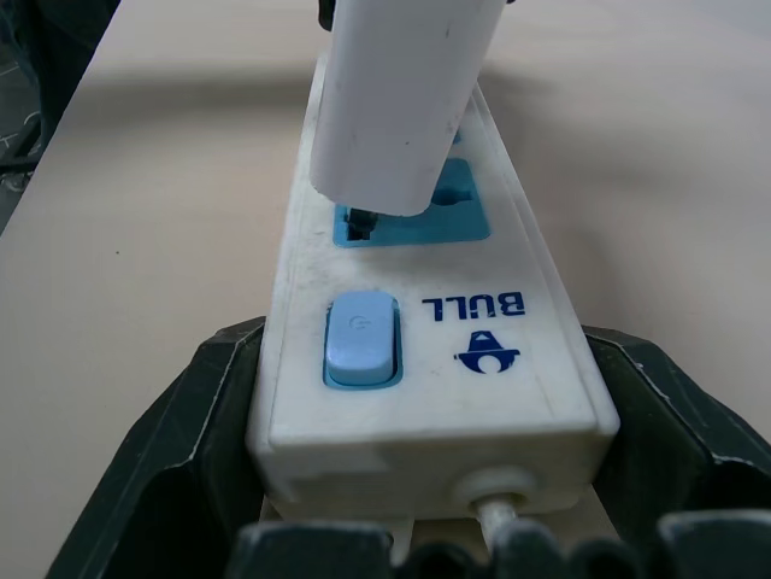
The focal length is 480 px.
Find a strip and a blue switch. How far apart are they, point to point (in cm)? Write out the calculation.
Strip: pixel (434, 386), depth ≈ 7.2 cm
Blue switch: pixel (363, 341), depth ≈ 7.4 cm
Difference across the image ≈ 1.3 cm
Depth difference = 7.4 − 7.2 = 0.2 cm
Total distance = √(difference across the image² + depth difference²) = √(1.3² + 0.2²) = 1.3 cm
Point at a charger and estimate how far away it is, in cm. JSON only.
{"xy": [404, 91], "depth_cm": 6.9}
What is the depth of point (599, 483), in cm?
7.5
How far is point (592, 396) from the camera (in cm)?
6.8
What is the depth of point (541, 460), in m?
0.071
